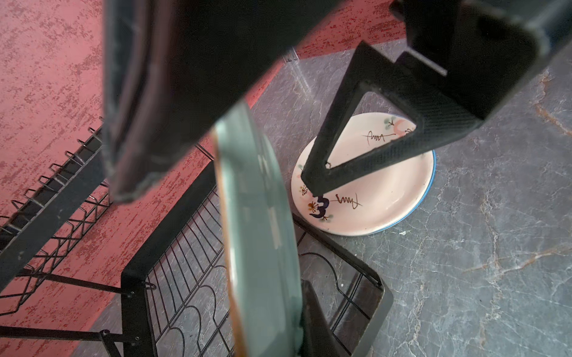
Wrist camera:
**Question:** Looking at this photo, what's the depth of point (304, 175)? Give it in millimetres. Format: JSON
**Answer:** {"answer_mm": 121}

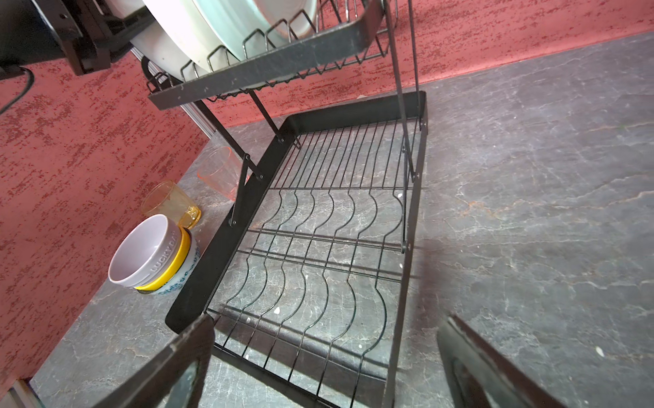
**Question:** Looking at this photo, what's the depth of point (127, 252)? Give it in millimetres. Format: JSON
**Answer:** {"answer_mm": 397}

